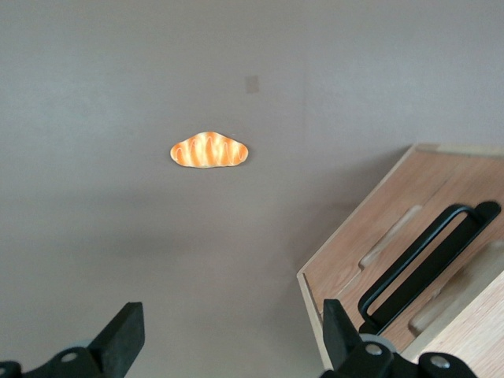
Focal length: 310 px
gripper aperture needed for the small orange bread-shaped toy?
=> 2.4 inches
Give me the depth of the small orange bread-shaped toy.
=> 20.5 inches
Quick question, how long is the small orange bread-shaped toy?
=> 5.2 inches
